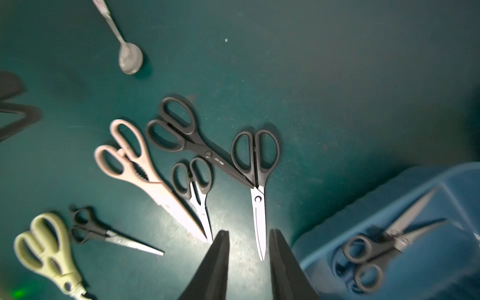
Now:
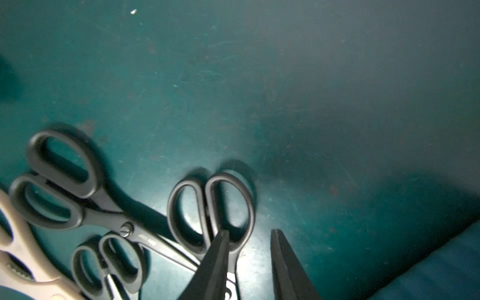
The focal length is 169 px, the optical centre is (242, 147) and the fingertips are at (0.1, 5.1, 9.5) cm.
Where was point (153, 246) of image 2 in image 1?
[221, 165]
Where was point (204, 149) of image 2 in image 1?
[254, 116]
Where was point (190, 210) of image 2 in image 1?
[244, 148]
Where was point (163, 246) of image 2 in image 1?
[227, 166]
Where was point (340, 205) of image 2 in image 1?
[328, 156]
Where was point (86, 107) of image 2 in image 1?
[192, 87]
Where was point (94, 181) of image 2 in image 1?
[194, 126]
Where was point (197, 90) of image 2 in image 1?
[254, 84]
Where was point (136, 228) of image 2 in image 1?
[213, 154]
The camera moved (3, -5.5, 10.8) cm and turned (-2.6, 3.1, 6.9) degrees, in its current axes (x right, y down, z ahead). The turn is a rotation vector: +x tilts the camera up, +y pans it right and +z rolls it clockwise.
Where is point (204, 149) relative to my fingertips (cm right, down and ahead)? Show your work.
Match in image 1: (254, 116)
Lens distortion: small, but non-square pixels can throw off triangulation
Estimated depth ≈ 13.6 cm
Right of the camera = (x − centre x) × depth ÷ focal length = (204 − 242) × 13.6 ÷ 169 = -3.1 cm
Down from the camera = (y − centre y) × depth ÷ focal length = (149 − 147) × 13.6 ÷ 169 = 0.2 cm
Offset = (right, down, depth) − fingertips = (-3.1, 0.2, 13.6) − (0.1, 5.1, 9.5) = (-3.2, -4.9, 4.1) cm
Between the fingers? no
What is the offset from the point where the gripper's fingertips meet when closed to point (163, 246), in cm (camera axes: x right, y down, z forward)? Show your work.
Match in image 1: (227, 166)
Lens distortion: small
Corrected for the turn = (227, 166) rotated by (2.6, -3.1, -6.9) degrees = (220, 161)
Disparity in y = 161 − 246 = -85 px
Pixels from centre = 161 − 147 = 14 px
Depth = (focal length × move down − pixels from centre × move ahead) ÷ disparity = (169 × (-5.5) − 14 × 10.8) ÷ (-85) = (-929.5 − 151.2) ÷ (-85) = -1080.7 ÷ (-85) = 12.7 cm
Right of the camera ≈ -6.0 cm
Down from the camera ≈ 7.0 cm
Offset = (right, down, depth) − fingertips = (-6.0, 7.0, 12.7) − (0.1, 5.1, 9.5) = (-6.1, 1.9, 3.2) cm
Between the fingers? no
